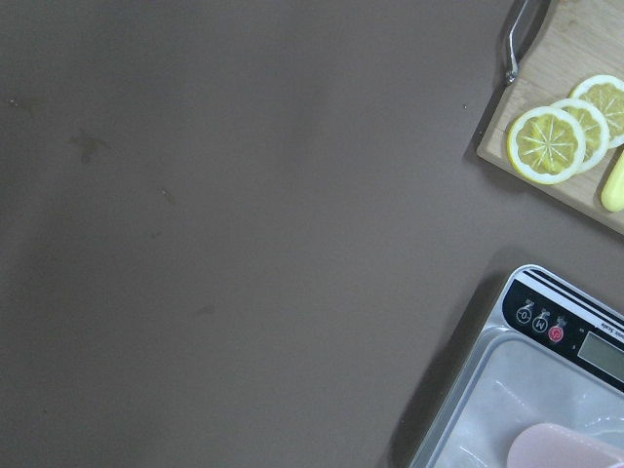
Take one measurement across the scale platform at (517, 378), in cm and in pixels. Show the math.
True size ≈ 12.2 cm
Opposite edges: (517, 270), (517, 446)
Size in the image = 446 - 270 = 176 px
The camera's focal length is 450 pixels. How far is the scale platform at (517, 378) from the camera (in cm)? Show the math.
Distance = focal length · true size / size in the image = 450 · 12.2 / 176 = 31.2 cm
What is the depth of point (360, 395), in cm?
34.6
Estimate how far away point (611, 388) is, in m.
0.332
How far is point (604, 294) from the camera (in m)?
0.367
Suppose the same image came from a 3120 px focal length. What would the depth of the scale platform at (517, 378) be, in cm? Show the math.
Distance = focal length · true size / size in the image = 3120 · 12.2 / 176 = 216.3 cm
